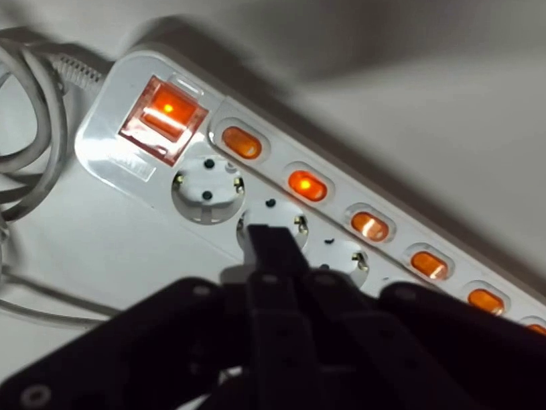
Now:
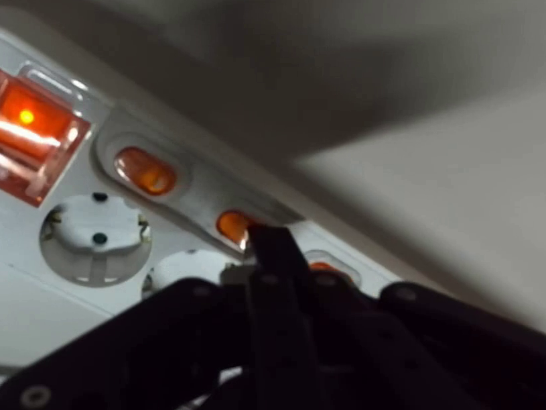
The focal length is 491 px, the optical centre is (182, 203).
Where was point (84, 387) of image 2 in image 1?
on the gripper
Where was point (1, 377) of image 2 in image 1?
[84, 311]
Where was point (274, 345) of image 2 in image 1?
on the gripper
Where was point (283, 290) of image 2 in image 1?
on the gripper
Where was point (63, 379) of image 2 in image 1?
on the gripper
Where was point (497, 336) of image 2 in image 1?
on the gripper
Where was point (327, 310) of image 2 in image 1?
on the gripper
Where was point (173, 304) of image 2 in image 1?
on the gripper
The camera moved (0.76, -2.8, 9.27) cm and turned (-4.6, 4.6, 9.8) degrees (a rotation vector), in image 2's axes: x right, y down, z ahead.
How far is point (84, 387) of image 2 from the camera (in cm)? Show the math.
Same point in image 1: it moves with the camera, so can't triangulate
Depth by eye ≈ 8.8 cm
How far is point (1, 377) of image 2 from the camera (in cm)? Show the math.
Same point in image 1: (84, 311)
Lens distortion: small
With the camera's turn undone = (84, 311) rotated by (4.6, -4.6, -9.8) degrees = (61, 290)
Shift in y = 290 - 377 = -87 px
Pixels from centre = 290 - 203 = 87 px
Depth = (focal length × move down - pixels from centre × move ahead) / shift = (491 × (-2.8) - 87 × 9.27) / (-87) = (-1374.8 - 806.49) / (-87) = -2181.29 / (-87) = 25.1 cm
